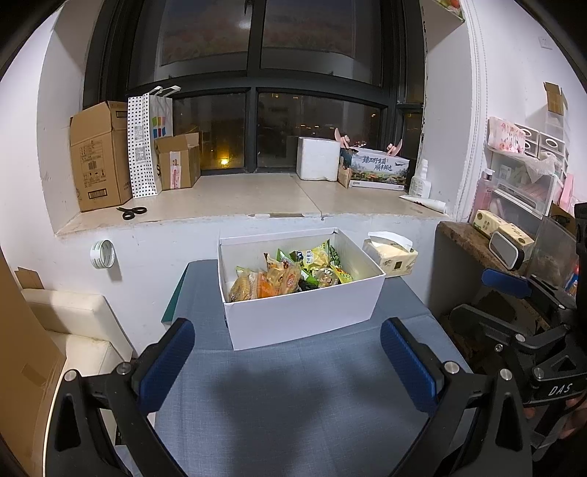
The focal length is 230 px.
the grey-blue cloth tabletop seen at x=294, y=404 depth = 0.28 m
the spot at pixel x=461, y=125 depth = 0.54 m
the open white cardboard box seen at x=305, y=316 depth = 0.36 m
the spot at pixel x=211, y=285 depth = 0.51 m
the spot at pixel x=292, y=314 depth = 0.35 m
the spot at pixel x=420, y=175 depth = 0.78 m
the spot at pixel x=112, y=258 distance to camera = 0.52 m
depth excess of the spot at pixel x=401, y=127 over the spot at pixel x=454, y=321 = 0.83 m
